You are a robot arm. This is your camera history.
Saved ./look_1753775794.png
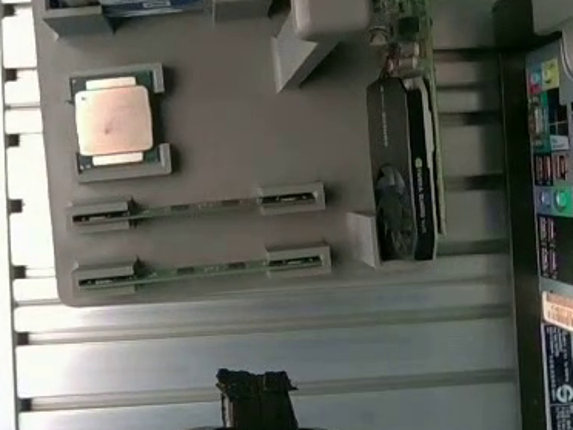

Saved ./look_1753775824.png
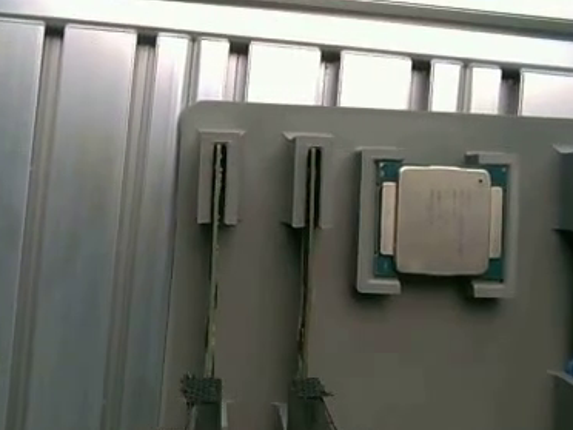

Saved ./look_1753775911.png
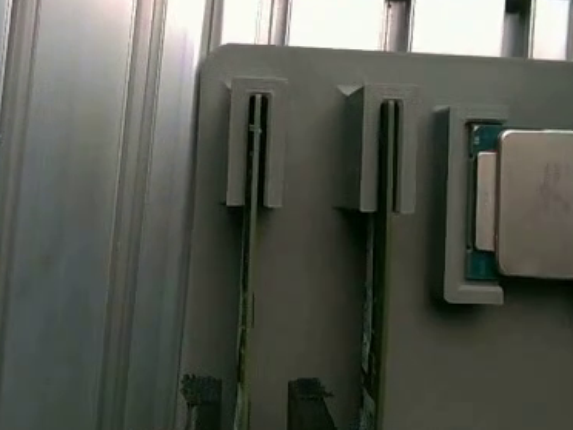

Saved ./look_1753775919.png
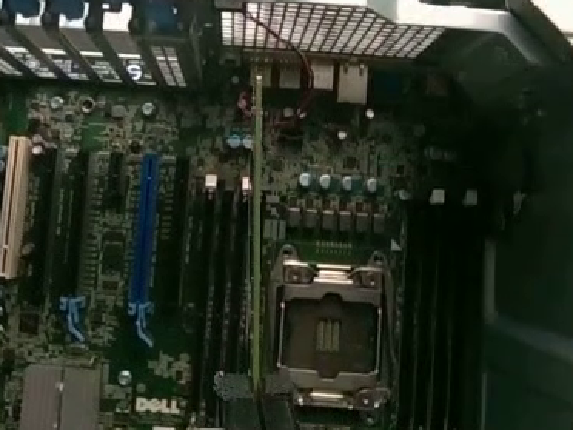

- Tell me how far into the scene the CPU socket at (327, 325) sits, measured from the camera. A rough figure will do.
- ~15 inches
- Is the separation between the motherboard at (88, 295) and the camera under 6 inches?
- no
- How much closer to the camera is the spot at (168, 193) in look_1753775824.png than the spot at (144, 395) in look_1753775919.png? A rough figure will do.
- 4 inches
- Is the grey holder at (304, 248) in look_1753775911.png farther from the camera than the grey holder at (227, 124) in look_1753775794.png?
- no
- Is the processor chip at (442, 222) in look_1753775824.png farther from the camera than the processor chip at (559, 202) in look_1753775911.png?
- yes
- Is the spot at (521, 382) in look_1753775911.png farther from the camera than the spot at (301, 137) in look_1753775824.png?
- no
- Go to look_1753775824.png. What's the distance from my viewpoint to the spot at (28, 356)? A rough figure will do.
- ~10 inches
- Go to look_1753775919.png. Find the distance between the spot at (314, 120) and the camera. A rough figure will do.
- ~15 inches
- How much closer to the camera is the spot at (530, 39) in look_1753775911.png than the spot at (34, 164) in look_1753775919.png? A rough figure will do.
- 6 inches
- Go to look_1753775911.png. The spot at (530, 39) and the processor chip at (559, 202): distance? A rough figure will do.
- ~2 inches
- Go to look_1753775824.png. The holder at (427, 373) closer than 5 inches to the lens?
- no
